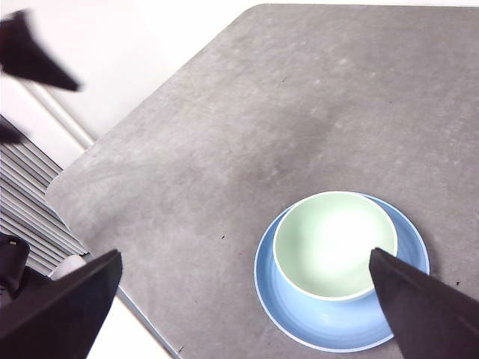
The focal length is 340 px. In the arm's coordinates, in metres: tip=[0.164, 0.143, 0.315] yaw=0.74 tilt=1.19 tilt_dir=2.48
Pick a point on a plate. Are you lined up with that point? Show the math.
Plate: at (329, 329)
Where the gripper would land, going straight down: below the picture
Gap right in the picture ≈ -0.017 m
Gap up in the picture ≈ 0.079 m
Picture right, in the arm's axes = (cos(yaw), sin(yaw)) = (cos(0.74), sin(0.74)) = (0.738, 0.674)
Picture up, in the arm's axes = (-sin(yaw), cos(yaw)) = (-0.674, 0.738)
Move = gap right × picture right + gap up × picture up = -0.017 × (0.738, 0.674) + 0.079 × (-0.674, 0.738) = (-0.066, 0.047) m
New position = tip + move = (0.164, 0.143) + (-0.066, 0.047) = (0.098, 0.190) m
Distance to move = √((-0.066)² + 0.047²) = 0.081 m
Lined up (within 0.02 m)? 0.081 ≥ 0.02, so no
